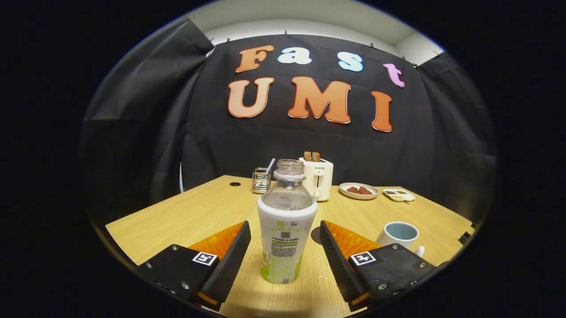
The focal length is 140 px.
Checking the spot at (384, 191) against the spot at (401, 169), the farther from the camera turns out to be the spot at (401, 169).
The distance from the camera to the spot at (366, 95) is 66.5 cm.
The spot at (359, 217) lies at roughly 36.1 cm from the camera.
